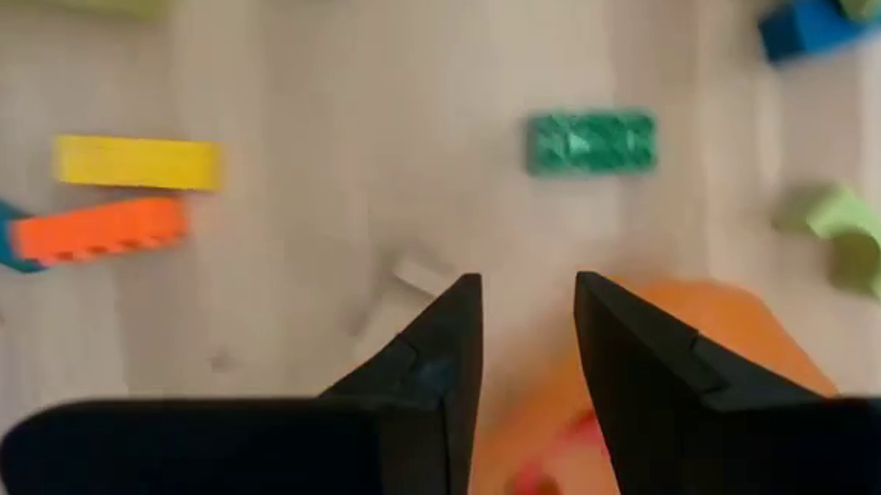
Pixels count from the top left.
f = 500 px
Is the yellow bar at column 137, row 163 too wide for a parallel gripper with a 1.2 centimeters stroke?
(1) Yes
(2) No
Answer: (1) Yes
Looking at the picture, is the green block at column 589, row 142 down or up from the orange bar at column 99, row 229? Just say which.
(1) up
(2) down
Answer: (1) up
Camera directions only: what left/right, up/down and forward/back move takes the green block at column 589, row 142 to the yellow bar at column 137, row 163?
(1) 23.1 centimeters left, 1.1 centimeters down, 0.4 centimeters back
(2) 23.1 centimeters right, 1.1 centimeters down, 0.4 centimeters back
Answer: (1) 23.1 centimeters left, 1.1 centimeters down, 0.4 centimeters back
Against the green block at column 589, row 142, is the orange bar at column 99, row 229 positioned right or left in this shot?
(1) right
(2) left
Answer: (2) left
